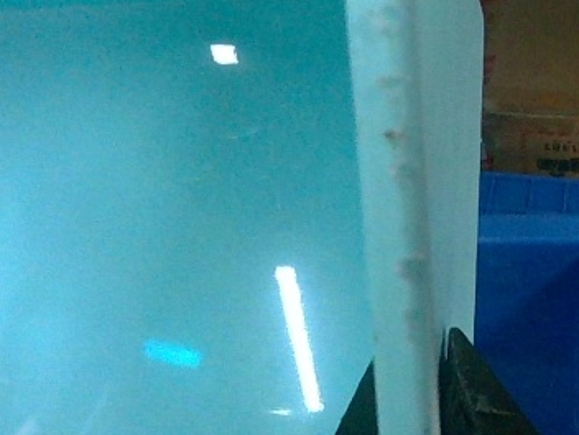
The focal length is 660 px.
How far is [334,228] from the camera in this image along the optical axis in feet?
0.527

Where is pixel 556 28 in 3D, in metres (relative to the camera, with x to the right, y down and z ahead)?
(0.258, -0.183, 0.608)

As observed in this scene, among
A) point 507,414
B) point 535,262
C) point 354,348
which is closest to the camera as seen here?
point 507,414

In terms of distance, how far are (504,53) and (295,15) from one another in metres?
0.500

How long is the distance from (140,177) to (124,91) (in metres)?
0.024

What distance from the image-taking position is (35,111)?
192mm

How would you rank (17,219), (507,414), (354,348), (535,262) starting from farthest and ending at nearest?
(535,262)
(17,219)
(354,348)
(507,414)

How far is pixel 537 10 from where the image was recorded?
24.65 inches

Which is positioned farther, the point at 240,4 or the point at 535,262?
the point at 535,262

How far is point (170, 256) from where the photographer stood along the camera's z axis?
17.7 cm

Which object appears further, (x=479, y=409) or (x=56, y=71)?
(x=56, y=71)

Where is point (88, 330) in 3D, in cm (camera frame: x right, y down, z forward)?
(-5.5, 3.1, 18.8)

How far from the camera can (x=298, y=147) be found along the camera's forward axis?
16.2 cm

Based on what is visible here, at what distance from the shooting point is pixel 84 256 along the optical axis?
0.187 m

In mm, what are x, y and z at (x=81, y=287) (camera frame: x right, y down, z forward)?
(-57, 19, 188)

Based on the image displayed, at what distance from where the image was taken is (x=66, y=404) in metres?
0.192

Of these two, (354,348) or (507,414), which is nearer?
(507,414)

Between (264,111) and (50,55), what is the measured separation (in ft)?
0.223

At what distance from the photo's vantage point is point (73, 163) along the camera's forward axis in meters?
0.188

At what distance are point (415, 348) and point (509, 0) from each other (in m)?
0.659

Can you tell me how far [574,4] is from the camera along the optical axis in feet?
2.020

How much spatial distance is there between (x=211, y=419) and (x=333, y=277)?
50mm

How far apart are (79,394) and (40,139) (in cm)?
7.2
